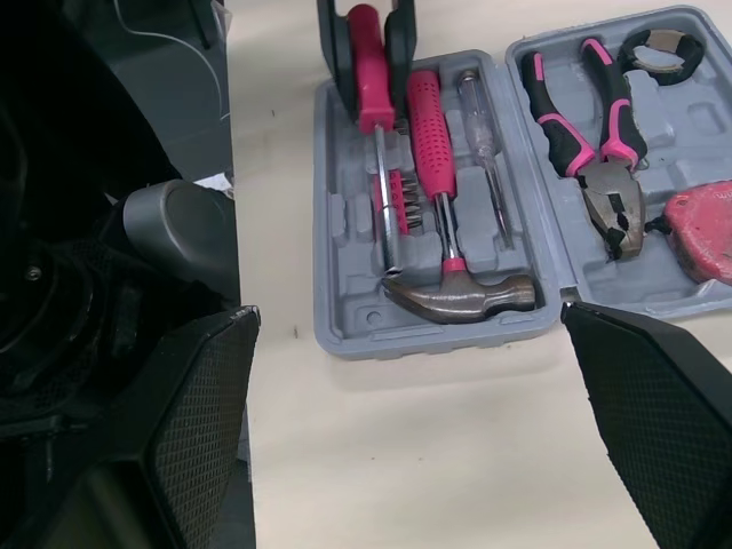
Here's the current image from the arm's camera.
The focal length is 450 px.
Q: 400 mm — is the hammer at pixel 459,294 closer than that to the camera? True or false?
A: true
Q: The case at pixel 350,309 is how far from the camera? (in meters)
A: 0.247 m
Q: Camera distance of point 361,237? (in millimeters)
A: 261 mm
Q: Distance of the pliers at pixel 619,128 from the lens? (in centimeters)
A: 24.1 cm
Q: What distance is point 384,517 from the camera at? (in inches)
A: 8.0 in
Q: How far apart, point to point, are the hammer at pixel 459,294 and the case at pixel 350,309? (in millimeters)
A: 59 mm
